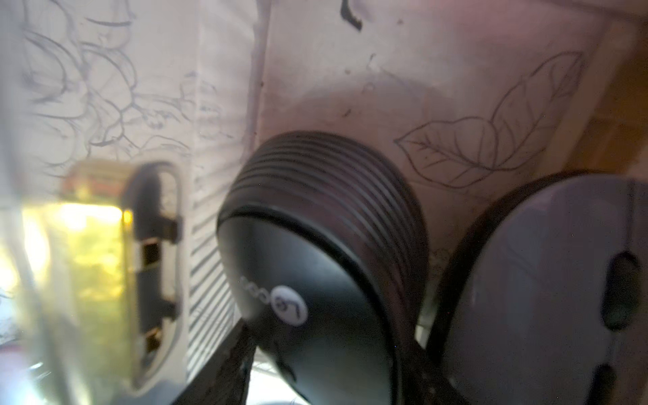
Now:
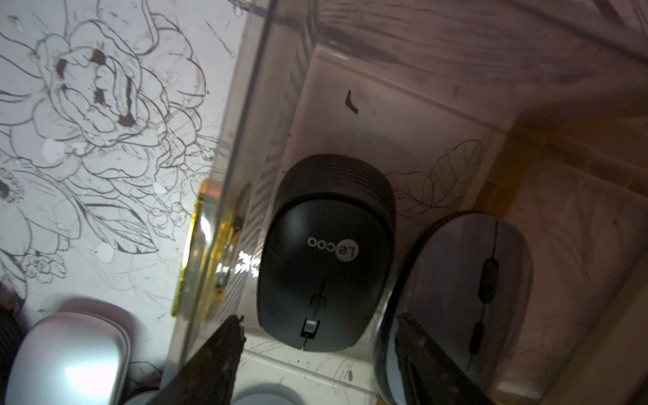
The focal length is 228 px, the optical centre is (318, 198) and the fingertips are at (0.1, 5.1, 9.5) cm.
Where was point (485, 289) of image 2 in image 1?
[614, 306]
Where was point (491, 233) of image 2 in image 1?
[620, 205]
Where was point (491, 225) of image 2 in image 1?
[619, 192]
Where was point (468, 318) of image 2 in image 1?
[581, 360]
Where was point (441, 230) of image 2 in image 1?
[516, 212]
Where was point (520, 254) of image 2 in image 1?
out of view
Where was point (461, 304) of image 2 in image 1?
[567, 337]
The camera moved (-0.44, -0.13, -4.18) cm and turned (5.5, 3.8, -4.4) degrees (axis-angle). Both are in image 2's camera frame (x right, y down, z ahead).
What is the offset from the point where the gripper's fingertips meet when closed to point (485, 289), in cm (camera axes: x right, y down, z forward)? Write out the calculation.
Match in image 1: (614, 306)
Lens distortion: small
With the camera's turn undone = (614, 306) rotated by (-5.5, -3.8, 4.4) degrees = (581, 346)
Disparity in x = 581 - 485 = 96 px
Pixels from centre = 581 - 318 = 263 px
Depth = (focal length * move right - pixels from centre * move ahead) / disparity = (228 * (-0.44) - 263 * (-4.18)) / 96 = (-100.32 - (-1099.34)) / 96 = 999.02 / 96 = 10.4 cm
Right of the camera: about 7.6 cm
Down from the camera: about 3.9 cm
Offset = (right, down, depth) - fingertips = (7.6, 3.9, 10.4) - (0.1, 5.1, 9.5) = (7.5, -1.2, 0.9) cm
Between the fingers? no
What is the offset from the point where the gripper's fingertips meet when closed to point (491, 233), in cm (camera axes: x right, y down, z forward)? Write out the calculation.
Match in image 1: (620, 205)
Lens distortion: small
With the camera's turn undone = (620, 205) rotated by (-5.5, -3.8, 4.4) degrees = (583, 247)
Disparity in x = 583 - 491 = 92 px
Pixels from centre = 583 - 318 = 265 px
Depth = (focal length * move right - pixels from centre * move ahead) / disparity = (228 * (-0.44) - 265 * (-4.18)) / 92 = (-100.32 - (-1107.7)) / 92 = 1007.38 / 92 = 10.9 cm
Right of the camera = (x - centre x) * depth / focal length = (491 - 318) * 10.9 / 228 = 8.3 cm
Down from the camera = (y - centre y) * depth / focal length = (233 - 198) * 10.9 / 228 = 1.7 cm
Offset = (right, down, depth) - fingertips = (8.3, 1.7, 10.9) - (0.1, 5.1, 9.5) = (8.2, -3.4, 1.4) cm
Between the fingers? no
